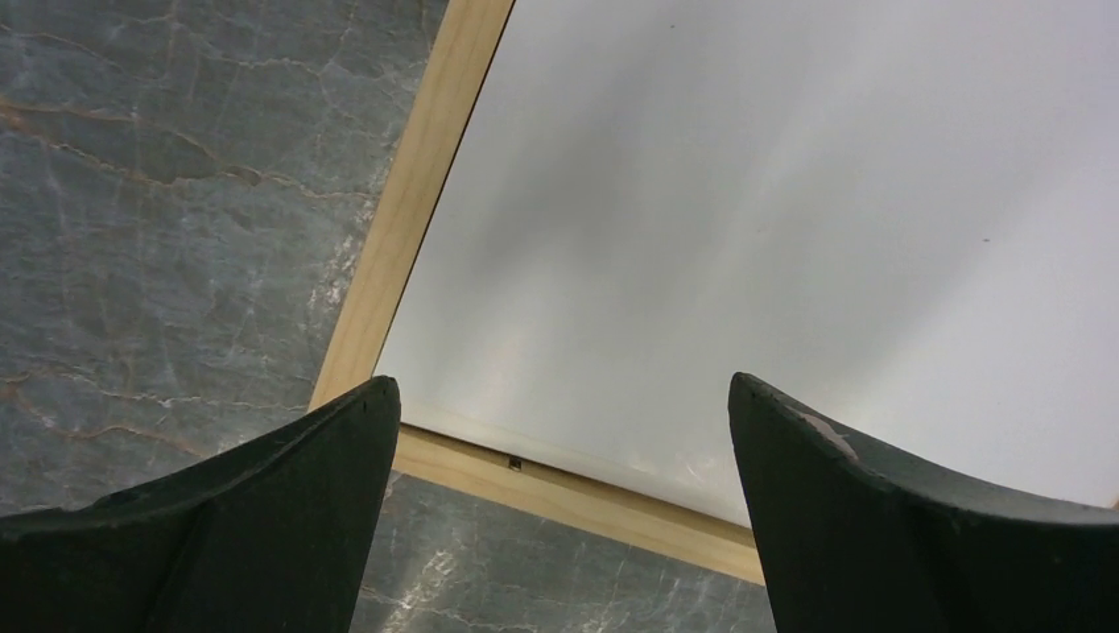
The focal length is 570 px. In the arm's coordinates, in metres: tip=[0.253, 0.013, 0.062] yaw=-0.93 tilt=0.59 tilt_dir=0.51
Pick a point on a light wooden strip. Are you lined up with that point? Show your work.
Light wooden strip: at (429, 158)
Spot straight below the gripper: (549, 330)
Gap right in the picture ≈ -0.034 m
Gap up in the picture ≈ 0.058 m
Picture right, in the arm's axes = (cos(yaw), sin(yaw)) = (cos(-0.93), sin(-0.93)) = (0.598, -0.802)
Picture up, in the arm's axes = (-sin(yaw), cos(yaw)) = (0.802, 0.598)
Move = gap right * picture right + gap up * picture up = -0.034 * (0.598, -0.802) + 0.058 * (0.802, 0.598) = (0.026, 0.062) m
Goal = tip + move = (0.253, 0.013) + (0.026, 0.062) = (0.279, 0.075) m
Distance to move = sqrt(0.026^2 + 0.062^2) = 0.067 m
Lined up (within 0.02 m)? 0.067 >= 0.02, so no
